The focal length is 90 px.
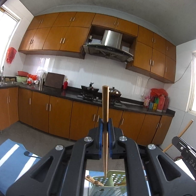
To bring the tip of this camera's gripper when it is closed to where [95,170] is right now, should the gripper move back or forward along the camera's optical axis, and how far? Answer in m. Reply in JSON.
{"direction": "forward", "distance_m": 0.763}

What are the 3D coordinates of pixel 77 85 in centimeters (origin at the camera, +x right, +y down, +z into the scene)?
(-40.4, -24.7, 178.7)

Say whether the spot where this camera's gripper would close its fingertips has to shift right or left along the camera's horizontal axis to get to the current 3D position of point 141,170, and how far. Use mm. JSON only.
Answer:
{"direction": "right", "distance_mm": 17}

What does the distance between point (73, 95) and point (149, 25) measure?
6.994ft

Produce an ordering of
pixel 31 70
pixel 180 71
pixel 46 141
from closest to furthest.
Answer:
pixel 46 141 < pixel 180 71 < pixel 31 70

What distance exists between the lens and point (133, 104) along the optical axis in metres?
1.78

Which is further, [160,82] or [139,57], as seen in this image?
[160,82]

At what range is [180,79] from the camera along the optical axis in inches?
51.30

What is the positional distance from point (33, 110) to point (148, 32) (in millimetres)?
2580

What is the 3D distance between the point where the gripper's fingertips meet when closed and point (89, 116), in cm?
120.4

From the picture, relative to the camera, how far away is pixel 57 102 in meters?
1.26

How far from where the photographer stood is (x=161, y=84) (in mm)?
1831

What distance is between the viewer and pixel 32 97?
4.058 ft

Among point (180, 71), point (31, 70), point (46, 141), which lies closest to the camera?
point (46, 141)

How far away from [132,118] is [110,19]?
182.1 cm

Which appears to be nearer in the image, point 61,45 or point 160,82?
point 61,45

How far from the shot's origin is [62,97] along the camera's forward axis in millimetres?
1255

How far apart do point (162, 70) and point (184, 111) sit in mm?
907

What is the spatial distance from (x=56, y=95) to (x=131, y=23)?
6.146 feet

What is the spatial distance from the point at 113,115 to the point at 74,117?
56.4cm

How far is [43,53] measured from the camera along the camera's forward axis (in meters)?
1.59

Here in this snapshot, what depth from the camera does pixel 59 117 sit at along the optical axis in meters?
1.29

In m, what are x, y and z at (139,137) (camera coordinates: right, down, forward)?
(0.706, 0.692, 1.391)

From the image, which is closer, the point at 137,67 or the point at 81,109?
the point at 81,109

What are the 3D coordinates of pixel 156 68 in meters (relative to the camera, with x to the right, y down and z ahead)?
(1.084, -0.568, 1.427)

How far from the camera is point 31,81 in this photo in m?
1.57

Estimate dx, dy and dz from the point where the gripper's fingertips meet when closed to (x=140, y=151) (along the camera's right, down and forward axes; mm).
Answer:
(27, 13, -64)
